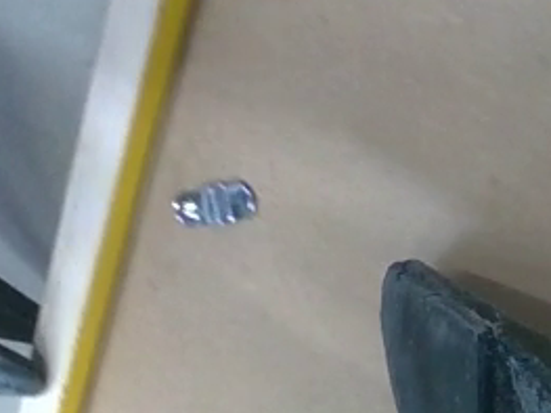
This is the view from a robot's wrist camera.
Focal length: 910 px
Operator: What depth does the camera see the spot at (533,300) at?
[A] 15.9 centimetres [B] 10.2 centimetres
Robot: [A]
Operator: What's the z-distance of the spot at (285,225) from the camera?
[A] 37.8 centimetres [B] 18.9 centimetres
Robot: [B]
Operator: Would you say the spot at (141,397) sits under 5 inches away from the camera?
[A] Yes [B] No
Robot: [B]
